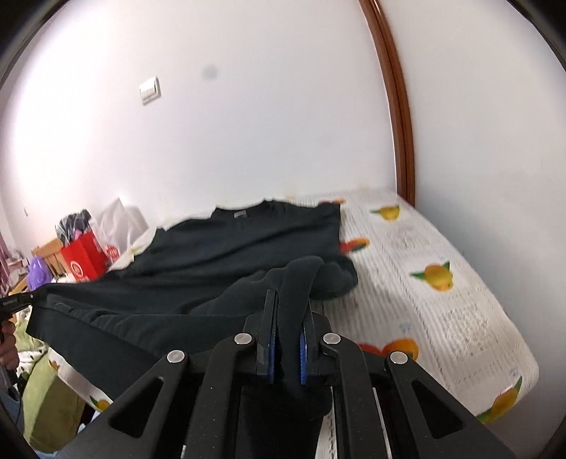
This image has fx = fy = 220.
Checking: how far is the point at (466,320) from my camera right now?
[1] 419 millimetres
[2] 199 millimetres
2
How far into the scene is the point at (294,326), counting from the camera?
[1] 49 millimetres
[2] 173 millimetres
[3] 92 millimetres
3
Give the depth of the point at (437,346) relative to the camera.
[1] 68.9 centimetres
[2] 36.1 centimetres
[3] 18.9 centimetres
3
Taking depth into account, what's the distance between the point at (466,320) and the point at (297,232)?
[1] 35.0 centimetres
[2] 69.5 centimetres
1
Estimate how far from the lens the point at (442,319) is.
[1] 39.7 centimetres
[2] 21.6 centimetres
2
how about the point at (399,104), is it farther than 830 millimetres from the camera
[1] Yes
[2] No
2
